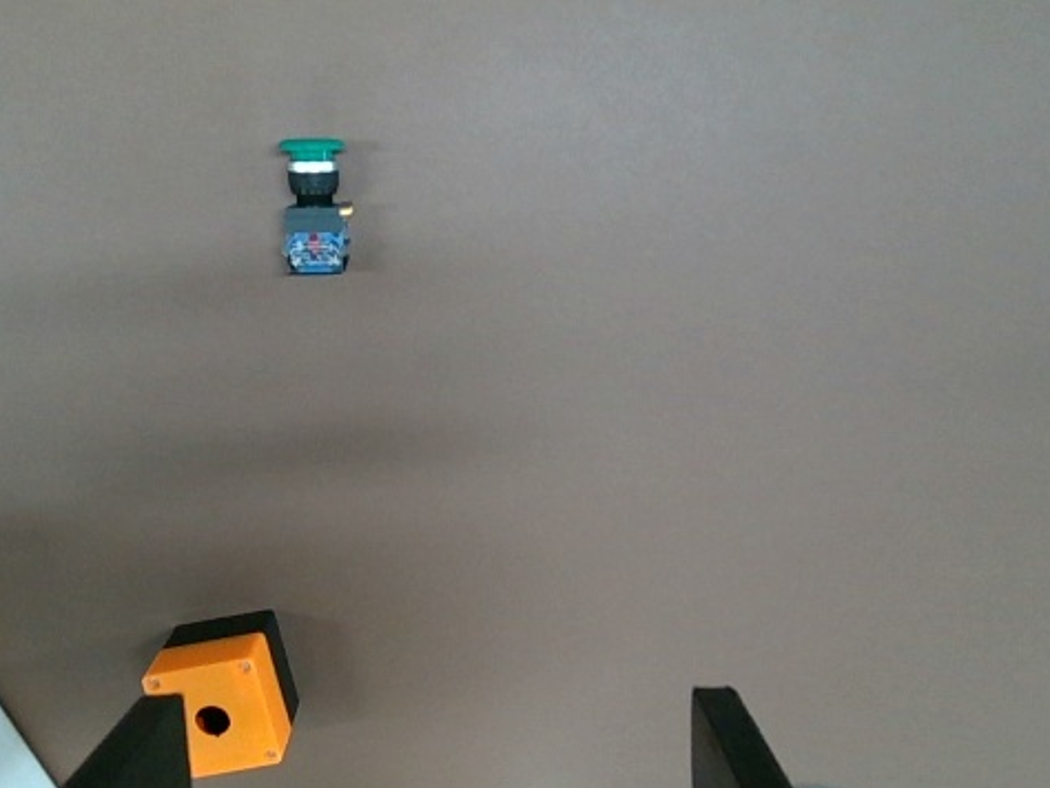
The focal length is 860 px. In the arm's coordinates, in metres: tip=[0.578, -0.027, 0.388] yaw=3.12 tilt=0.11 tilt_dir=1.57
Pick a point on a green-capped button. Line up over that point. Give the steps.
Green-capped button: pixel (313, 213)
Spot straight below the gripper: (472, 343)
Offset right in the image ≈ -0.091 m
Offset up in the image ≈ 0.084 m
Image right, in the arm's axes = (cos(yaw), sin(yaw)) = (cos(3.12), sin(3.12)) = (-1.000, 0.022)
Image up, in the arm's axes = (-sin(yaw), cos(yaw)) = (-0.022, -1.000)
Move = offset right * image right + offset up * image up = -0.091 * (-1.000, 0.022) + 0.084 * (-0.022, -1.000) = (0.089, -0.086) m
Target = tip + move = (0.578, -0.027) + (0.089, -0.086) = (0.667, -0.113) m
Distance to move = sqrt(0.089^2 + (-0.086)^2) = 0.124 m
Lined up to begin with (within 0.02 m)? 0.124 >= 0.02, so no
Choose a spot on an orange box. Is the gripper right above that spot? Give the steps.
Orange box: pixel (224, 696)
Spot straight below the gripper: (472, 343)
Offset right in the image ≈ -0.157 m
Offset up in the image ≈ -0.212 m
Image right, in the arm's axes = (cos(yaw), sin(yaw)) = (cos(3.12), sin(3.12)) = (-1.000, 0.022)
Image up, in the arm's axes = (-sin(yaw), cos(yaw)) = (-0.022, -1.000)
Move = offset right * image right + offset up * image up = -0.157 * (-1.000, 0.022) + (-0.212) * (-0.022, -1.000) = (0.162, 0.209) m
Target = tip + move = (0.578, -0.027) + (0.162, 0.209) = (0.740, 0.182) m
Distance to move = sqrt(0.162^2 + 0.209^2) = 0.264 m
Lined up (within 0.02 m)? 0.264 >= 0.02, so no
